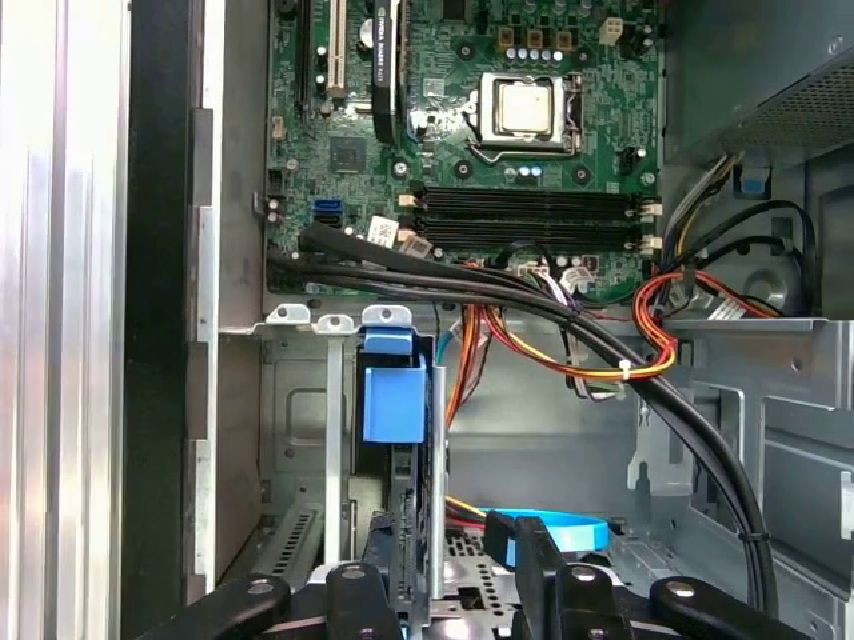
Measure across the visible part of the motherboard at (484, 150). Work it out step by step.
Physical size ≈ 24.4 cm
Opposite edges: (268, 150), (657, 150)
Size in pixels = 657 - 268 = 389 px
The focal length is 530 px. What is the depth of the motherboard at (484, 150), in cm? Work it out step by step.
Depth = focal length · physical size / size in pixels = 530 · 24.4 / 389 = 33.2 cm
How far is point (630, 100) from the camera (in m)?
0.334
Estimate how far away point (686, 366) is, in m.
0.299
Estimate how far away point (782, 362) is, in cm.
22.4
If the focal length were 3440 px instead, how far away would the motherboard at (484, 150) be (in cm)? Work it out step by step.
Depth = focal length · physical size / size in pixels = 3440 · 24.4 / 389 = 215.8 cm
